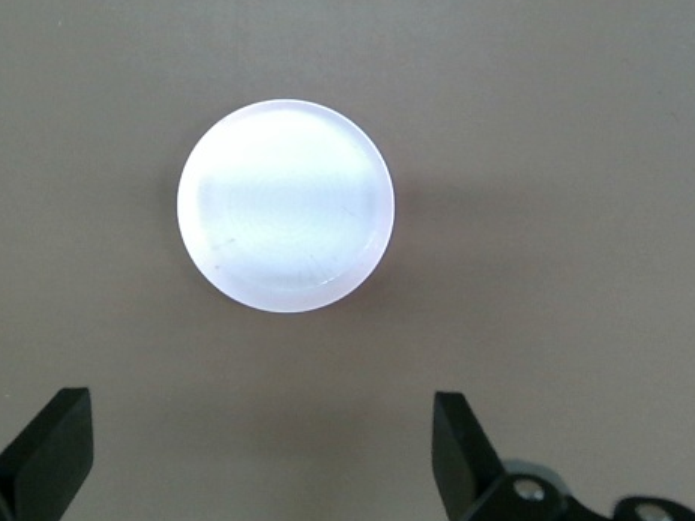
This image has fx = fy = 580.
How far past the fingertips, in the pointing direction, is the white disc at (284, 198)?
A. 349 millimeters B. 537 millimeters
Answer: A
